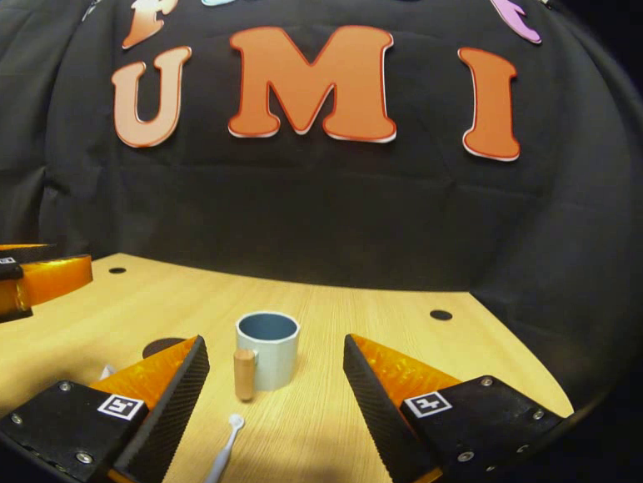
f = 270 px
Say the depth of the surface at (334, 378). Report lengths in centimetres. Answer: Around 34.3 centimetres
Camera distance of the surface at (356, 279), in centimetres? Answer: Around 66.2 centimetres
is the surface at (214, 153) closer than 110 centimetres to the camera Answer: Yes
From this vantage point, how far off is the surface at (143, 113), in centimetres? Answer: Around 53.0 centimetres
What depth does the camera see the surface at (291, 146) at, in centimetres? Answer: Around 55.1 centimetres
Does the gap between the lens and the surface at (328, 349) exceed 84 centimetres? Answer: No
